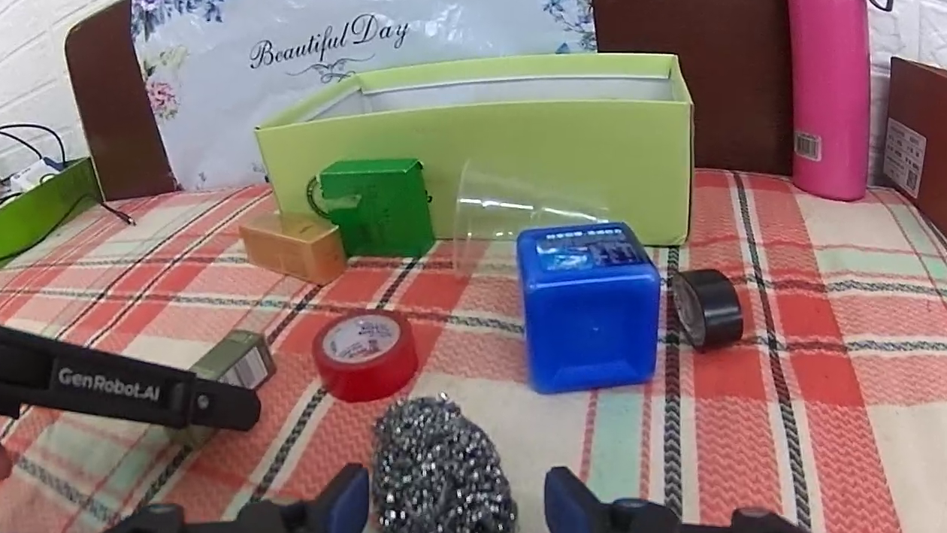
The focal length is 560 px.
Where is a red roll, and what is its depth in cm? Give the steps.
Position in the image: (363, 353)
Edges: (317, 366), (415, 345)
Size in pixels = √((415 - 317)² + (366 - 345)²) = 100 px
Real size ≈ 4.4 cm
Depth = focal length × real size / size in pixels = 560 × 4.4 / 100 = 24.6 cm
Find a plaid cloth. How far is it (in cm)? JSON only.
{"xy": [881, 401], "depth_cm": 19.3}
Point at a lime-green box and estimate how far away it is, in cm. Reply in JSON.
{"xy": [585, 126], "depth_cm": 27.8}
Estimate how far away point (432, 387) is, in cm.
24.6
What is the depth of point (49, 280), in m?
0.433
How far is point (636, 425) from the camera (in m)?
0.211
